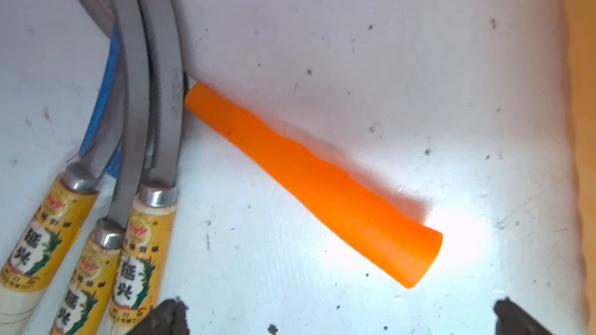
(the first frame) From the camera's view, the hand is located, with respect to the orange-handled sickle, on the left.
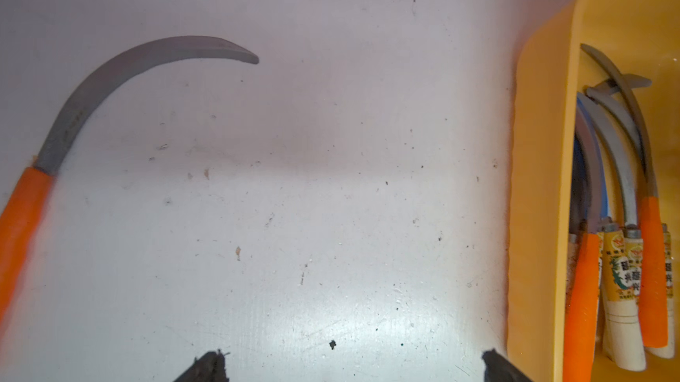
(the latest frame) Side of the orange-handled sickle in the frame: left.
